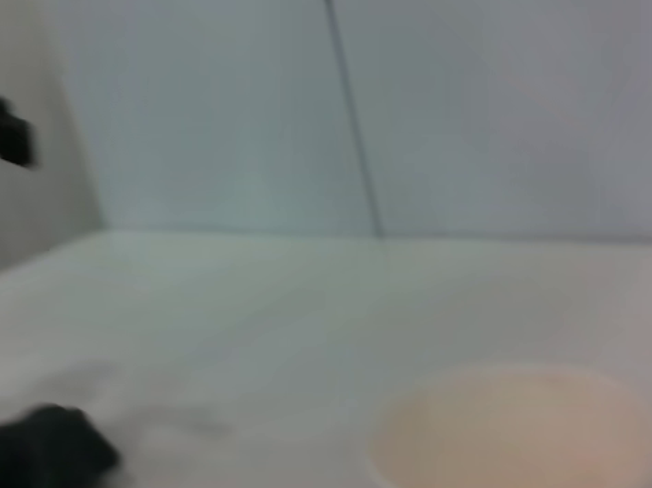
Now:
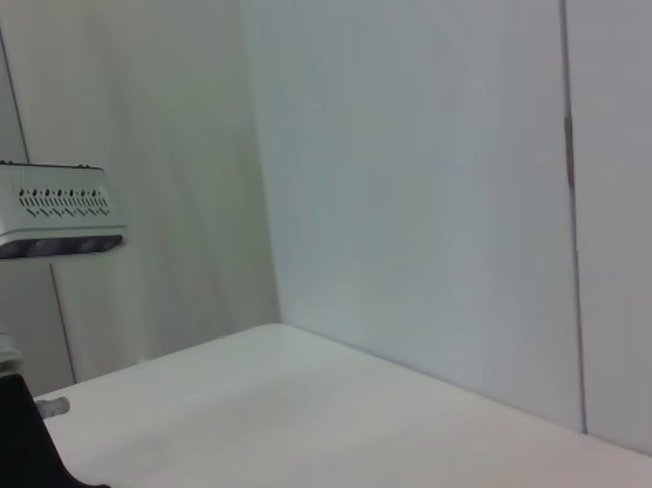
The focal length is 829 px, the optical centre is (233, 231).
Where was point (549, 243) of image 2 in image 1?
[323, 71]
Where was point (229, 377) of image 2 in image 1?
[60, 274]
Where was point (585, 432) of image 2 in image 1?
[379, 235]
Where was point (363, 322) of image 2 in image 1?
[180, 202]
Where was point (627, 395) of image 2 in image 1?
[405, 189]
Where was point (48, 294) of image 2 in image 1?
out of view
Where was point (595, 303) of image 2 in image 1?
[367, 115]
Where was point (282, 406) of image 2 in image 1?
[113, 281]
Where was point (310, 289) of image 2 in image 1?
[128, 187]
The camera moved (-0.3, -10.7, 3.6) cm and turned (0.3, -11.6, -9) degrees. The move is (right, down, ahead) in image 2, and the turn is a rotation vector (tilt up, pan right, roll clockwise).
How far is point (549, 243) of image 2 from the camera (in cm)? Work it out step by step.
In image 1: (323, 71)
Lens distortion: small
Corrected for the turn = (323, 71) rotated by (-0.3, 11.6, 9) degrees = (524, 98)
Disparity in y = 98 - 243 = -145 px
Pixels from centre = 98 - 231 = -133 px
Depth = (focal length * move down - pixels from centre * move ahead) / disparity = (829 * (-10.7) - (-133) * 3.6) / (-145) = (-8870.3 - (-478.8)) / (-145) = -8391.5 / (-145) = 57.9 cm
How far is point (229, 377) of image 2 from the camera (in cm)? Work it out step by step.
In image 1: (60, 274)
Lens distortion: small
Corrected for the turn = (60, 274) rotated by (-0.3, 11.6, 9) degrees = (225, 263)
Disparity in y = 263 - 377 = -114 px
Pixels from centre = 263 - 231 = 32 px
Depth = (focal length * move down - pixels from centre * move ahead) / disparity = (829 * (-10.7) - 32 * 3.6) / (-114) = (-8870.3 - 115.2) / (-114) = -8985.5 / (-114) = 78.8 cm
